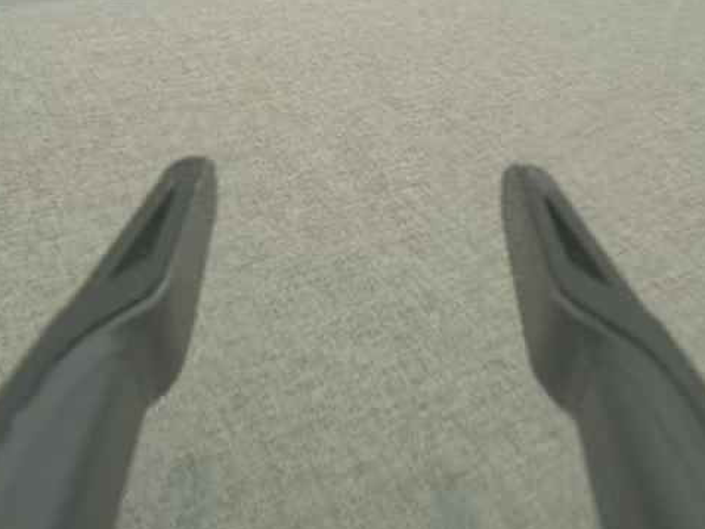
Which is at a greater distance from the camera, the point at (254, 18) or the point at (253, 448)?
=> I'd go with the point at (254, 18).
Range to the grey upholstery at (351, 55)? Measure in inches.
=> 10.4 inches.
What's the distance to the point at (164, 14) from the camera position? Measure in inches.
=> Depth: 11.3 inches.
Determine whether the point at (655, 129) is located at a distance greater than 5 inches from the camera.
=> yes
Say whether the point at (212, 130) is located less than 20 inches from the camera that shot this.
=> yes
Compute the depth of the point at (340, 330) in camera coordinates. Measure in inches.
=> The depth is 6.4 inches.
